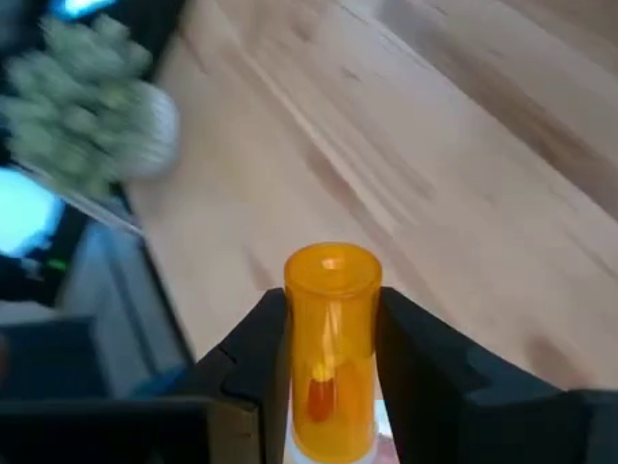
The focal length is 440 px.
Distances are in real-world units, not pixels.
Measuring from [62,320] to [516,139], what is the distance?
2.916 metres

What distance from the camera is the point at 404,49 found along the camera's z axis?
0.884 ft

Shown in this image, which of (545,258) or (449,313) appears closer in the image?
(545,258)

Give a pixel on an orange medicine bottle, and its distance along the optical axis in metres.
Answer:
[330, 351], 0.096 metres

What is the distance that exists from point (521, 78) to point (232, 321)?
0.897 ft

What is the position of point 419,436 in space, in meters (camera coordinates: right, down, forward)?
(0.018, 0.034, 0.074)

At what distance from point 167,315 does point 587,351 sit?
365mm

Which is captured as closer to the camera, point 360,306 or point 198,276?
point 360,306

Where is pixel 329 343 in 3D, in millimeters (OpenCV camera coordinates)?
(4, 24, 95)

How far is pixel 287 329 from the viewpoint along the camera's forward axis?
0.087 metres

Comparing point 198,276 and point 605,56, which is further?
point 198,276

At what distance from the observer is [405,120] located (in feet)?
0.878

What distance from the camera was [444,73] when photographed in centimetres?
25.2

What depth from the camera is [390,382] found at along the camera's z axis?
8.7 centimetres

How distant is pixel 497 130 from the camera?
0.231 metres

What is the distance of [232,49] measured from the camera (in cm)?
38.7

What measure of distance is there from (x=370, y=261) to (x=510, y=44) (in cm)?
18.3

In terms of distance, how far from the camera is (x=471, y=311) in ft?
0.777
